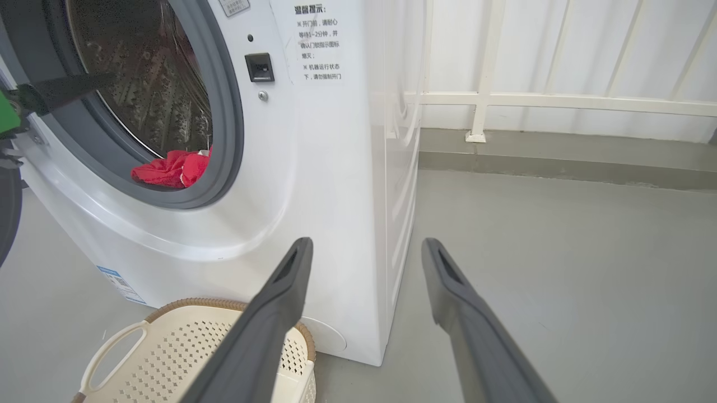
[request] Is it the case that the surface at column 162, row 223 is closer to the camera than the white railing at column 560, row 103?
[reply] Yes
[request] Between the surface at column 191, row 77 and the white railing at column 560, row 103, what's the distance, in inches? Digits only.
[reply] 45.1
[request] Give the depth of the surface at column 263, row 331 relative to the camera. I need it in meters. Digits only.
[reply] 0.068
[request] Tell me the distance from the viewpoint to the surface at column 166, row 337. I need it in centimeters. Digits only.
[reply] 45.0
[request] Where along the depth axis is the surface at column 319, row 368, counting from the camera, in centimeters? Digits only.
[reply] 48.1
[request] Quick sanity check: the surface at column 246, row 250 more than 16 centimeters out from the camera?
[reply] Yes
